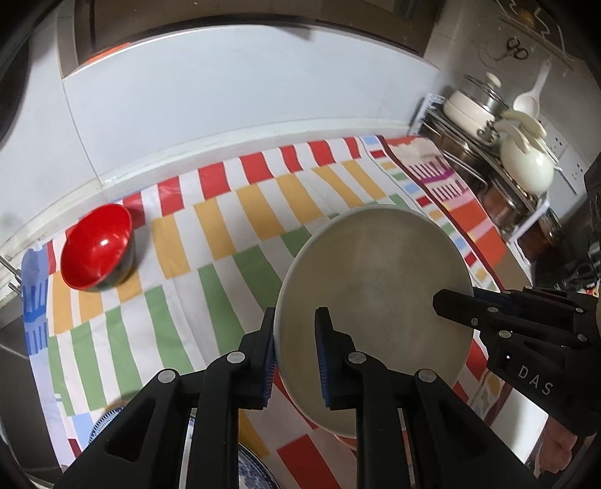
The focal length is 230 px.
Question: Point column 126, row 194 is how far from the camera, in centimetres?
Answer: 29.4

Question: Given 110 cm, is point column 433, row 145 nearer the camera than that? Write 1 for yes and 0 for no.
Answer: 1

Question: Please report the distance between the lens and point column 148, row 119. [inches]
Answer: 9.4

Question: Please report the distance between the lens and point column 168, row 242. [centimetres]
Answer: 27.6

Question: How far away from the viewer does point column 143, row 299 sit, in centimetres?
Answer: 23.1

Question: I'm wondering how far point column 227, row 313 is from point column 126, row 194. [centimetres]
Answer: 26.7

